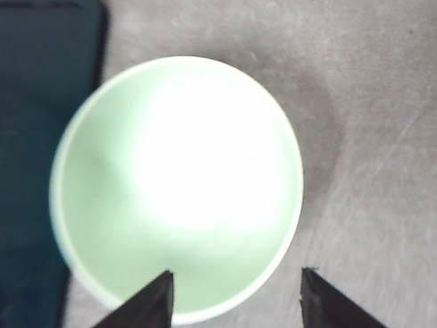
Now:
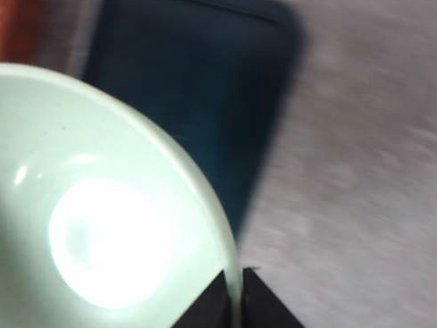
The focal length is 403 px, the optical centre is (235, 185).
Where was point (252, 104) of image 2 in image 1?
[64, 83]
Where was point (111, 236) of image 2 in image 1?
out of view
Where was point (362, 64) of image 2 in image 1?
[154, 24]
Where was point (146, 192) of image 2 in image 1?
out of view
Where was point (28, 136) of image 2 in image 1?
out of view
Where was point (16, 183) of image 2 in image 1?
out of view
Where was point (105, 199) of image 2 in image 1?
out of view
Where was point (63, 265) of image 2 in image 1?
out of view
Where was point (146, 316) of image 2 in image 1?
out of view
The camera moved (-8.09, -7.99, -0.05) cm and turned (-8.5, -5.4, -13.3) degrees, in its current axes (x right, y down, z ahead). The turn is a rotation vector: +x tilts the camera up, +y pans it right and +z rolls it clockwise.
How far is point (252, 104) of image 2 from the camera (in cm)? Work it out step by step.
In image 1: (64, 83)
Lens distortion: small
Corrected for the turn = (64, 83) rotated by (8.5, 5.4, 13.3) degrees = (134, -13)
Shift in x = 134 - 252 = -118 px
Pixels from centre = 134 - 235 = -101 px
Depth = (focal length × move right - pixels from centre × move ahead) / shift = (403 × (-8.09) - (-101) × (-0.05)) / (-118) = (-3260.27 - 5.05) / (-118) = -3265.32 / (-118) = 27.7 cm
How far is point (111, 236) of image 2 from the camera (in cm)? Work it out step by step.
In image 1: out of view, so can't triangulate
Depth ≈ 16.3 cm
